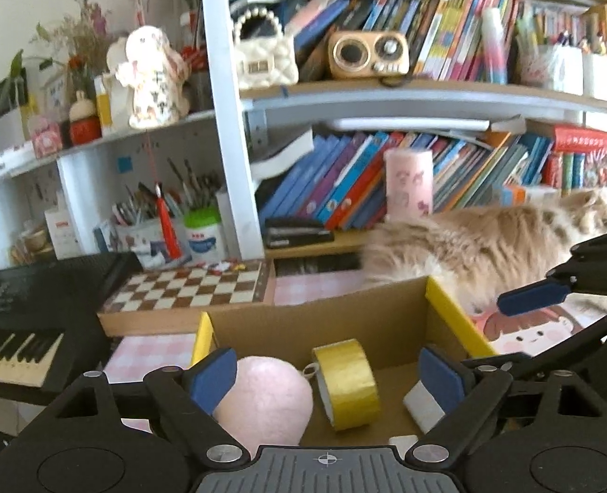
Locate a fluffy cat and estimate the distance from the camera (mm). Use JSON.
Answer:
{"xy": [493, 247], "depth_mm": 439}

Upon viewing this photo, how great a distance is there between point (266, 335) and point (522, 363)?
0.25 meters

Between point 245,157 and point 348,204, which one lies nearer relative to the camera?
point 245,157

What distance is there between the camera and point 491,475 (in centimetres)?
4.6

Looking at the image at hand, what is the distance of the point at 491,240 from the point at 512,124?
1.252 ft

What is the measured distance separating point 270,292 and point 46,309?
0.44 metres

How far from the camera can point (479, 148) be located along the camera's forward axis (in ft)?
2.02

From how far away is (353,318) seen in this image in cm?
34.4

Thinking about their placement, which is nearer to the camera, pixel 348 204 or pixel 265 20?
pixel 265 20

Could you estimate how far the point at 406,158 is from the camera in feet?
1.82

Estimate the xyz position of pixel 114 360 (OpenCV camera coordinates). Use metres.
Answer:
(-0.281, 0.162, 0.445)

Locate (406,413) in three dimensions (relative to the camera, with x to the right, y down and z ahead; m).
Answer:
(0.103, 0.168, 0.317)

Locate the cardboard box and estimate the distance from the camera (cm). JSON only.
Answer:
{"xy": [328, 317], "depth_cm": 34.1}

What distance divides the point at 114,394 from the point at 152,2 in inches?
32.92

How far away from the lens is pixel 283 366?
265 mm

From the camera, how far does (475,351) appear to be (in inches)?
9.81

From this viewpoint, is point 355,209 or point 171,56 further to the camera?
point 355,209

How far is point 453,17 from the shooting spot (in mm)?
515

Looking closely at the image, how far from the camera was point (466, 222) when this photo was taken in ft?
1.64
